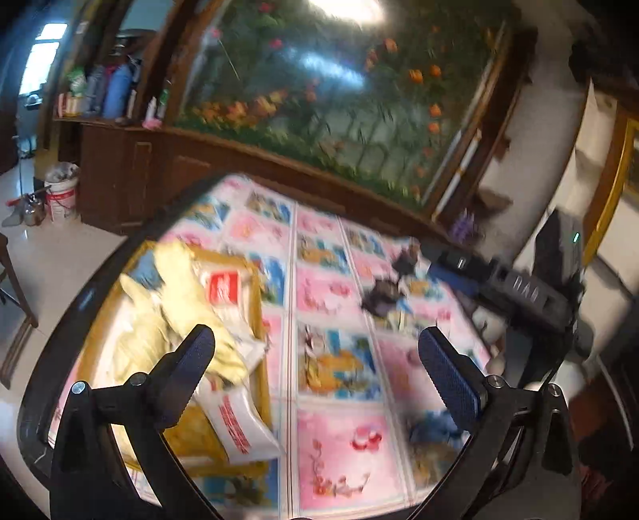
1. Determine whether the surface at (283,419) or the surface at (130,162) is closer to the camera.
the surface at (283,419)
2. Compute the depth difference, the surface at (439,237) minus the surface at (339,278). Say it as you would aloud.
one hundred five centimetres
3. How far away does the surface at (362,215) sit from the point where this was shot? Say it as you would aloud.
one hundred fifty-one centimetres
4. 50 centimetres — is the surface at (376,428) closer than that to the camera? Reply YES or NO.
YES
5. Measure how far the surface at (362,215) and the surface at (439,237) are from each other. Say it as you would aloud.
fifty-eight centimetres
6. how far away is the surface at (354,422) from the camera in this shot
Say it as you would aloud.
twenty-six centimetres
